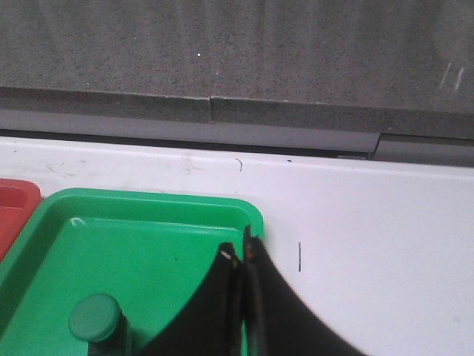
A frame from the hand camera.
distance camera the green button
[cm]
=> 27.6 centimetres
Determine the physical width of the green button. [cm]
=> 3.7 centimetres
